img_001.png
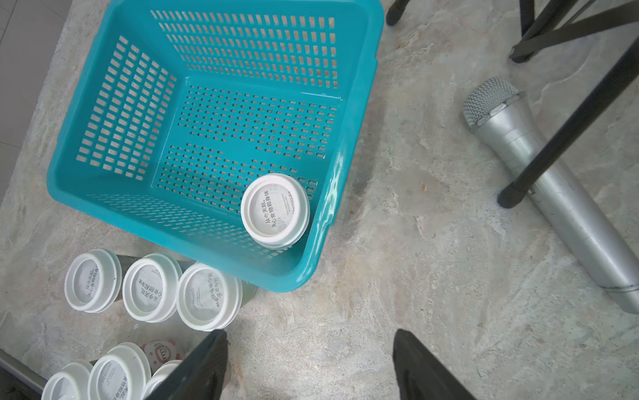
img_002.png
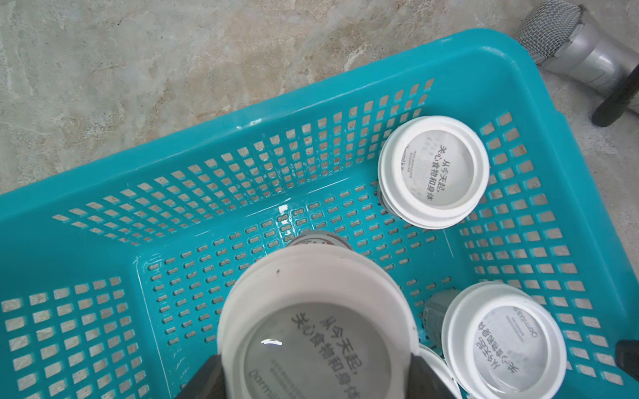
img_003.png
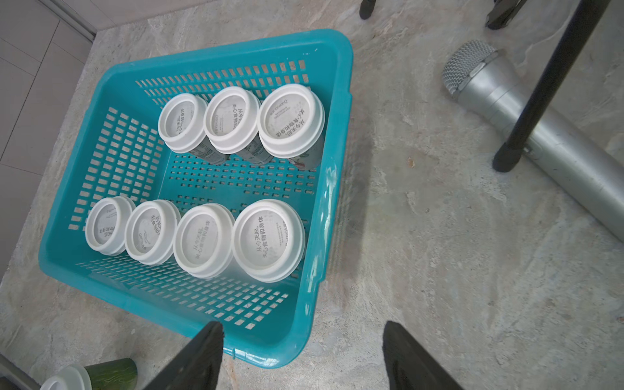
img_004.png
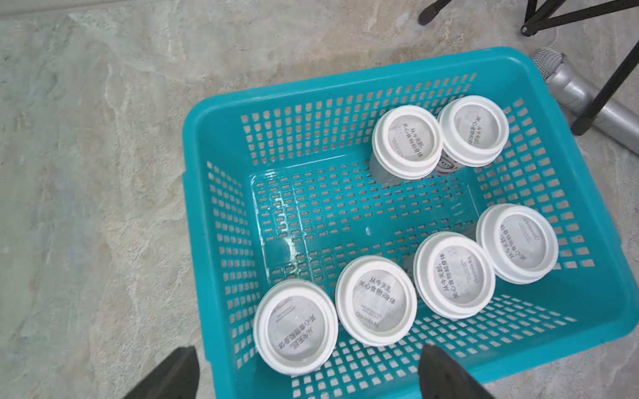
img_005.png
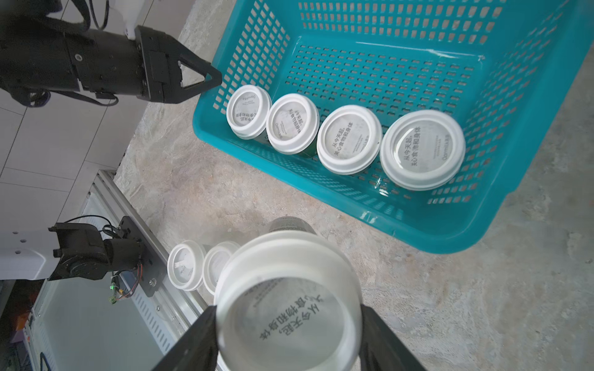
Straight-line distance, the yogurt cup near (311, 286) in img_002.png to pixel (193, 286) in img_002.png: 19 centimetres.
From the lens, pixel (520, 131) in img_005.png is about 15 centimetres away.
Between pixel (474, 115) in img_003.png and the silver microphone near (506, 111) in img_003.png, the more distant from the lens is pixel (474, 115) in img_003.png.
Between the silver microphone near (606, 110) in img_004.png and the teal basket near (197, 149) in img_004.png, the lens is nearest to the teal basket.
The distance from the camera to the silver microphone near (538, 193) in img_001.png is 22 centimetres.
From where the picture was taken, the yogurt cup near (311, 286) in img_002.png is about 9 centimetres away.
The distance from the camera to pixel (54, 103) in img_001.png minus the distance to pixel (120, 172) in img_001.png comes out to 14 centimetres.
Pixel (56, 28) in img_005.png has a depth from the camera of 20 centimetres.
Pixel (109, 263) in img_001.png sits 28 centimetres from the camera.
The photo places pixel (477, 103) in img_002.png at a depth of 19 centimetres.
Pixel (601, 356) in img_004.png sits 33 centimetres from the camera.
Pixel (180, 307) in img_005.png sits 41 centimetres from the camera.
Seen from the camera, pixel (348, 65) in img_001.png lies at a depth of 26 centimetres.
